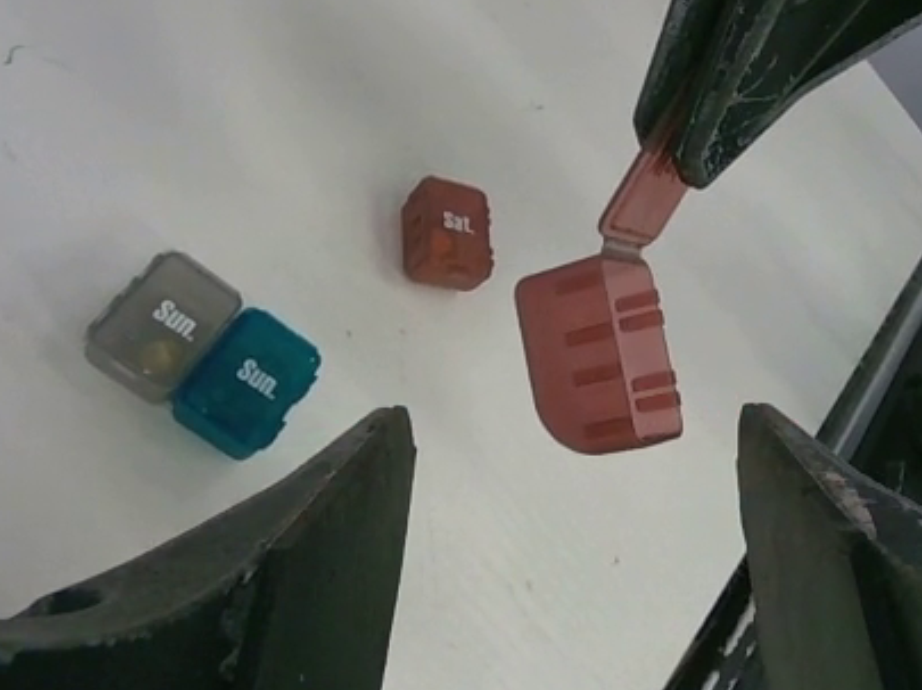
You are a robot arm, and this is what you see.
From this photo, how wide is the small teal cube-shaped box at pixel (235,399)? Use a full sentence.

A gripper closing on the small teal cube-shaped box at pixel (235,399) needs an opening of about 27 mm.

What's the range from the camera to the small teal cube-shaped box at pixel (235,399)? Use a full sentence.

The depth of the small teal cube-shaped box at pixel (235,399) is 251 mm.

Planning a pinch grasp on the small grey cube-shaped box at pixel (158,326): how wide is it? Use a full sentence.

In reality, the small grey cube-shaped box at pixel (158,326) is 27 mm wide.

how far away is the small grey cube-shaped box at pixel (158,326) from the small teal cube-shaped box at pixel (235,399)
Reply in plain English.

Straight-line distance, the small teal cube-shaped box at pixel (235,399) to the small grey cube-shaped box at pixel (158,326): 29 mm.

Tell me the actual length of the small grey cube-shaped box at pixel (158,326). Use a full sentence.

The true length of the small grey cube-shaped box at pixel (158,326), not its pixel size, is 40 mm.

Sanity check: how long is the small teal cube-shaped box at pixel (235,399) really? Use a full sentence.

The longest measurement of the small teal cube-shaped box at pixel (235,399) is around 39 mm.

What distance separates the small grey cube-shaped box at pixel (158,326) from the camera? Use a full sentence.

The small grey cube-shaped box at pixel (158,326) sits 248 mm from the camera.

